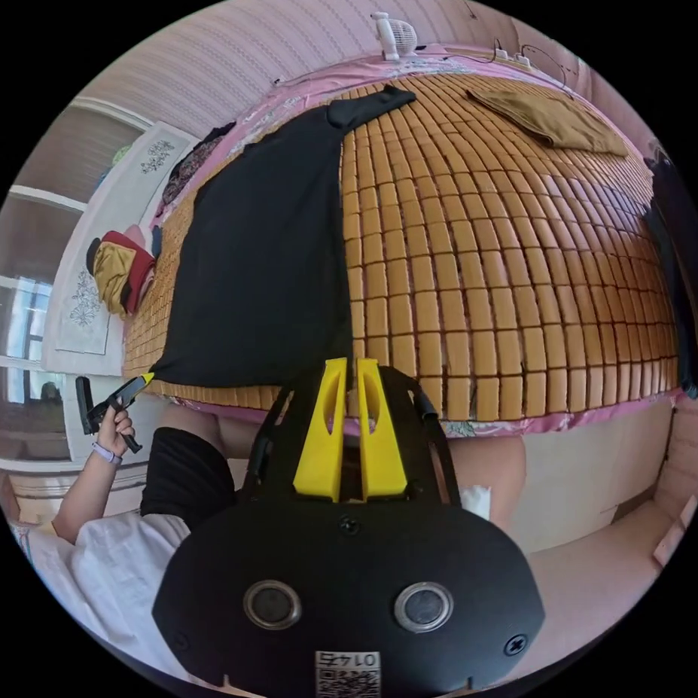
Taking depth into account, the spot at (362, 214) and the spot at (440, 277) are 0.141 meters apart.
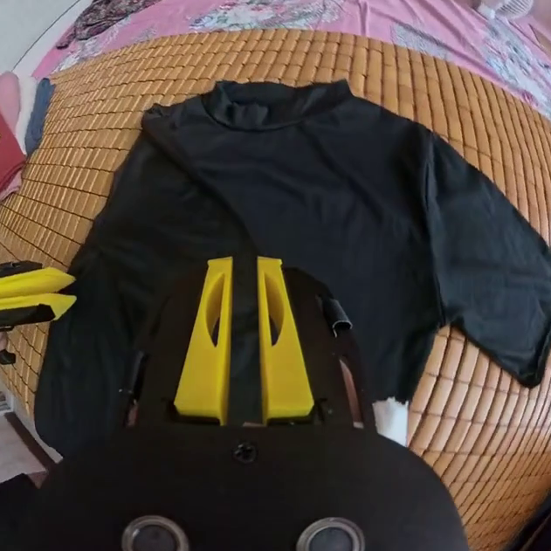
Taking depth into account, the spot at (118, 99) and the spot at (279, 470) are 0.611 meters apart.
